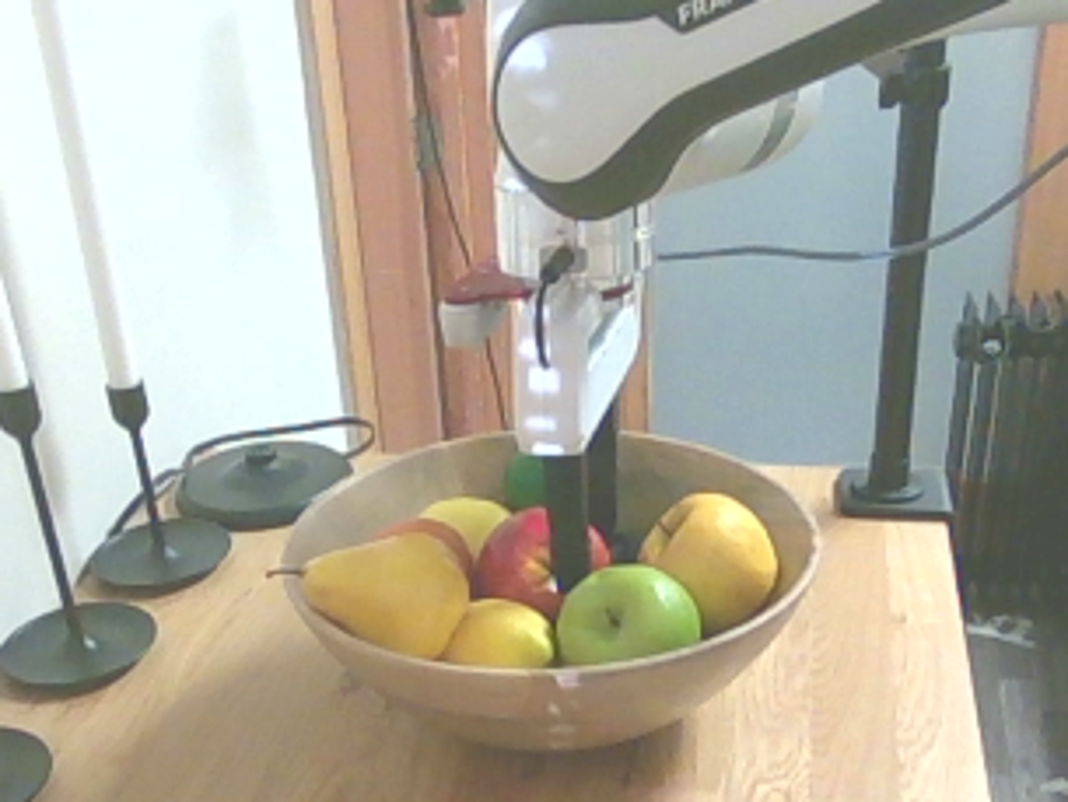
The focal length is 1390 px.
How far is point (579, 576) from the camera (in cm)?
79.7
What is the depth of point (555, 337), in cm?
69.3
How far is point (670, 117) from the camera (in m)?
0.565
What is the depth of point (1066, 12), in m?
0.512
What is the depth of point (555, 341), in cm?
69.3
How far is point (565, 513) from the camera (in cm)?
77.4
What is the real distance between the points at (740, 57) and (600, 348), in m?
0.225
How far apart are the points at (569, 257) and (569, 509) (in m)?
0.138
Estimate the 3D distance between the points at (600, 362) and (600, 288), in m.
0.039
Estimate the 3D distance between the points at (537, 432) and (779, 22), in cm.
24.2
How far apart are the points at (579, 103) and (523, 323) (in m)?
0.140
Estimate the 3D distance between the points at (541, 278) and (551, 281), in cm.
0.5
